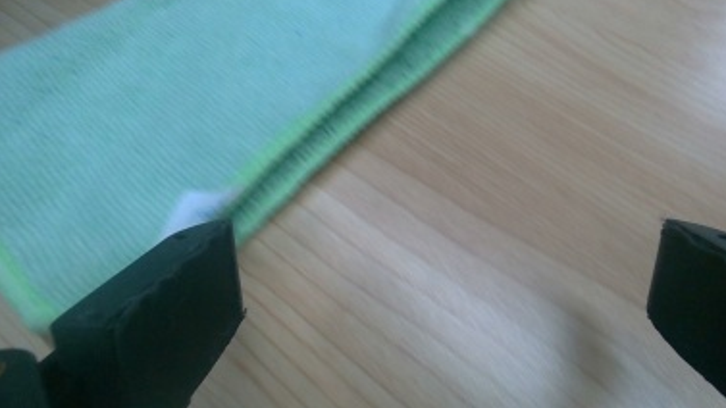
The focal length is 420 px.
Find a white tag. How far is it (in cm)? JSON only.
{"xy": [201, 204], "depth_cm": 12.4}
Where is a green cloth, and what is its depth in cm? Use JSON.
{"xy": [183, 102], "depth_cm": 14.8}
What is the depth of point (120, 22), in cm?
17.0
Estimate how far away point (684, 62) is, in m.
0.160
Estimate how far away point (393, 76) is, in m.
0.155
